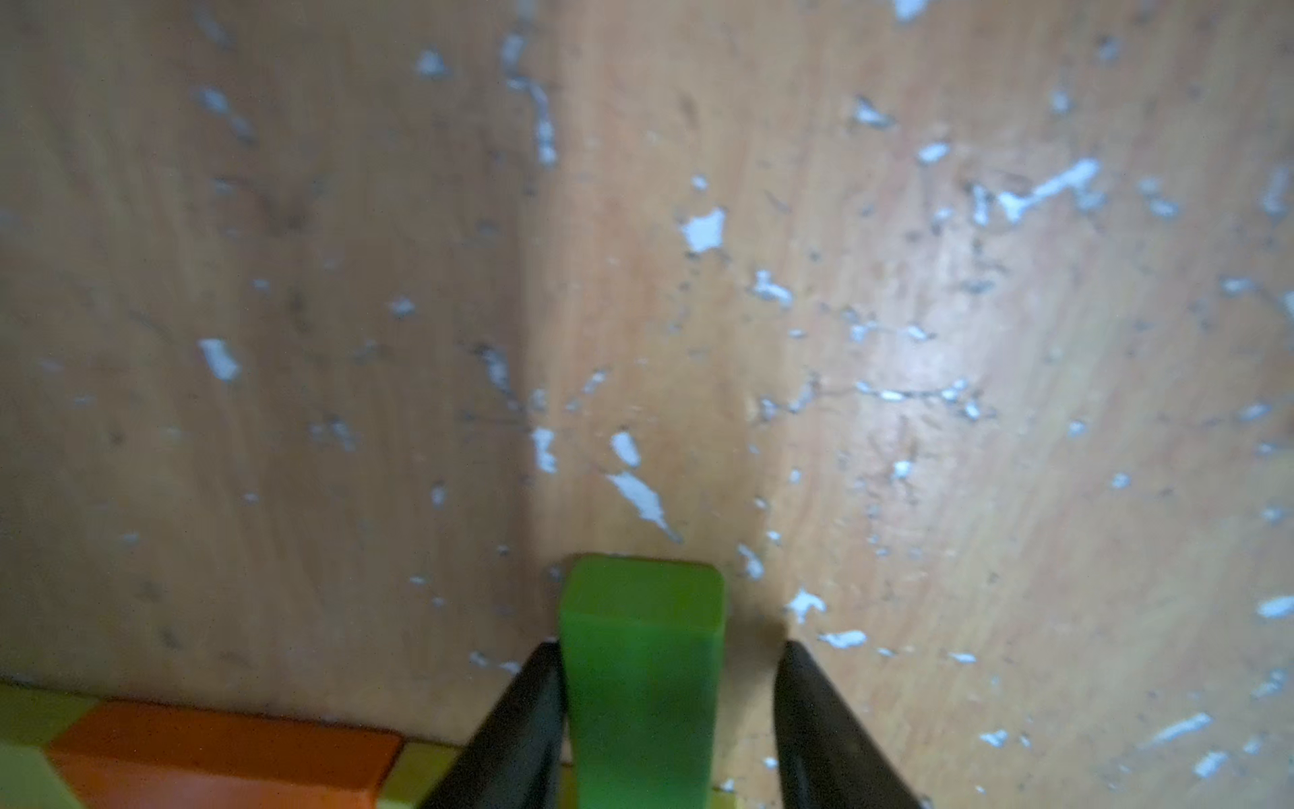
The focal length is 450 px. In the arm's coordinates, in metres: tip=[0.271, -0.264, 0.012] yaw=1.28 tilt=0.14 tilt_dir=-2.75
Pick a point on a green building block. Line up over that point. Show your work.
Green building block: at (642, 673)
Going straight down, the gripper lands at: (662, 666)
Offset right in the image ≈ -0.003 m
Offset up in the image ≈ 0.010 m
Image right, in the arm's axes = (cos(yaw), sin(yaw)) = (cos(1.28), sin(1.28)) = (0.287, 0.958)
Image up, in the arm's axes = (-sin(yaw), cos(yaw)) = (-0.958, 0.287)
Move = offset right × image right + offset up × image up = -0.003 × (0.287, 0.958) + 0.010 × (-0.958, 0.287) = (-0.010, 0.000) m
Goal = tip + move = (0.271, -0.264) + (-0.010, 0.000) = (0.261, -0.264) m
Distance to move = √((-0.010)² + 0.000²) = 0.010 m
Lined up before moving (within 0.02 m)? 0.010 < 0.02, so yes
